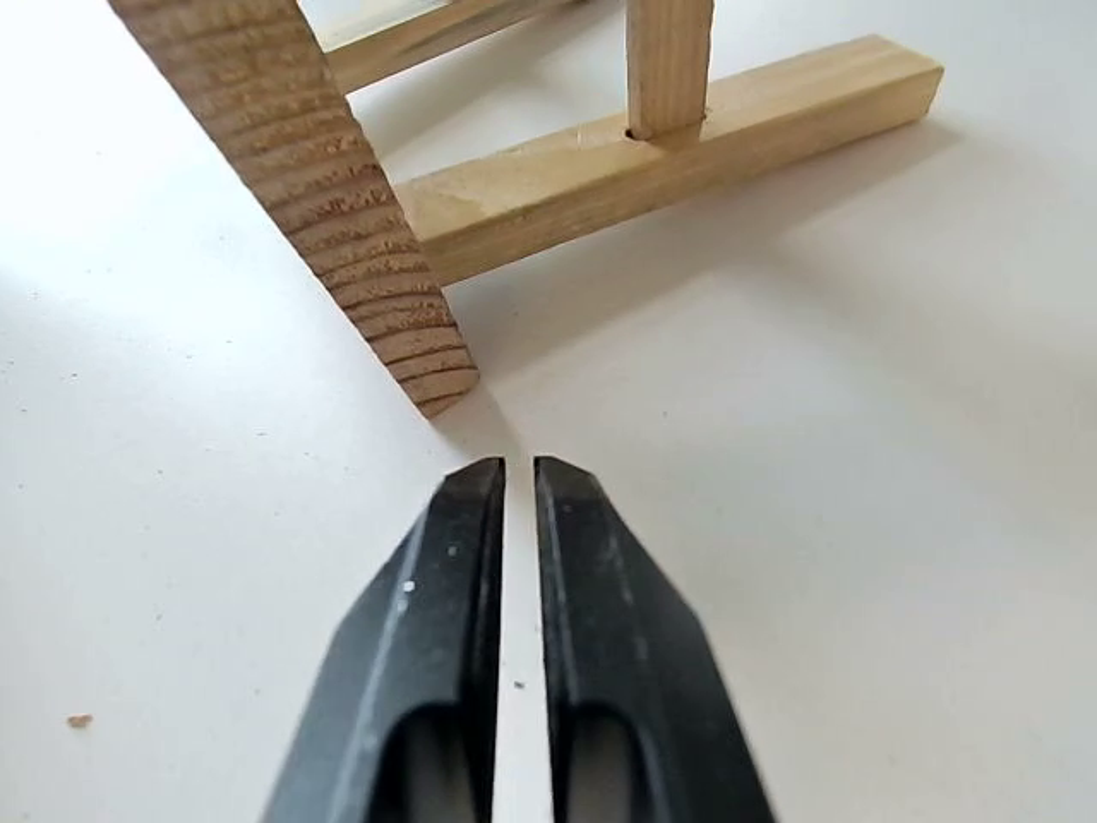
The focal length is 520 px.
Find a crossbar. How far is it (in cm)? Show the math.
Pixel: (667, 59)
Opposite edges: (628, 70), (708, 70)
Span in the image = 708 − 628 = 80 px
Real span ≈ 2.6 cm
Distance = focal length × real span ÷ span in the image = 520 × 2.6 ÷ 80 = 16.9 cm
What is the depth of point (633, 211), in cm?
17.9
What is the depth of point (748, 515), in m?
0.136
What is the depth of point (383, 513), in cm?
15.5
